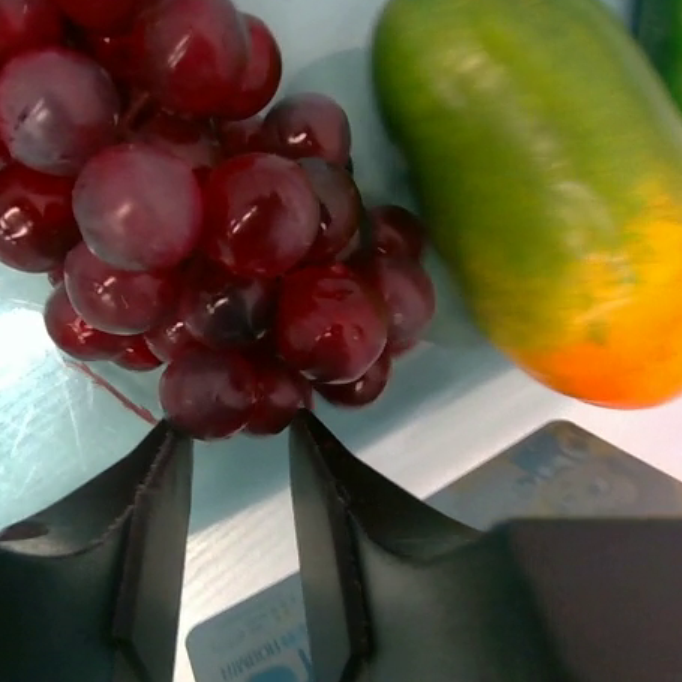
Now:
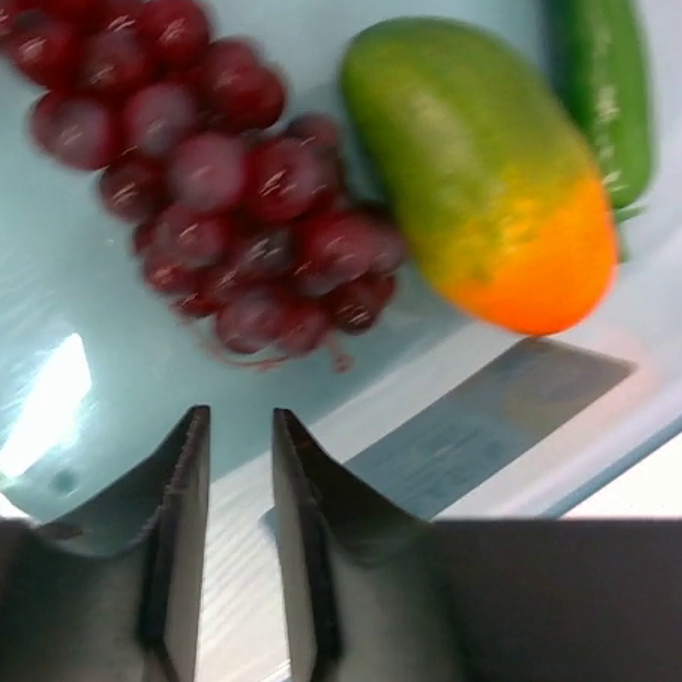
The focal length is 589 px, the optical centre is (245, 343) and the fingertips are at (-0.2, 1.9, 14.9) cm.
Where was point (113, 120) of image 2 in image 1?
out of view
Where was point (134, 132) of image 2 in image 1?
[9, 132]
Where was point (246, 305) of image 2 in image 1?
[200, 380]
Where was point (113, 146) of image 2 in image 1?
out of view
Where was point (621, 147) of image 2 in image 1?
out of view
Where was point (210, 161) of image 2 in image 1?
[137, 193]
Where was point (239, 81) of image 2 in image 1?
[197, 50]
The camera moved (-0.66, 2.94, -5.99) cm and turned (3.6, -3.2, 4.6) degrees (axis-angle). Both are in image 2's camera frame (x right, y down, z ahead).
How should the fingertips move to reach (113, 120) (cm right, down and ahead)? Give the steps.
Same point in image 1: out of view, so can't triangulate
Estimated depth ≈ 15.4 cm
Right of the camera = (x − centre x) × depth / focal length = (113 − 245) × 15.4 / 589 = -3.5 cm
Down from the camera = (y − centre y) × depth / focal length = (120 − 343) × 15.4 / 589 = -5.8 cm
Offset = (right, down, depth) − fingertips = (-3.5, -5.8, 15.4) − (-0.2, 1.9, 14.9) = (-3.3, -7.7, 0.5) cm
Between the fingers? no
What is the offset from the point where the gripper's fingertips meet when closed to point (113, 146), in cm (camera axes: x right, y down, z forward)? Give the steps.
Same point in image 1: out of view, so can't triangulate
Estimated depth ≈ 15.6 cm
Right of the camera = (x − centre x) × depth / focal length = (113 − 245) × 15.6 / 589 = -3.5 cm
Down from the camera = (y − centre y) × depth / focal length = (146 − 343) × 15.6 / 589 = -5.2 cm
Offset = (right, down, depth) − fingertips = (-3.5, -5.2, 15.6) − (-0.2, 1.9, 14.9) = (-3.3, -7.1, 0.7) cm
Between the fingers? no
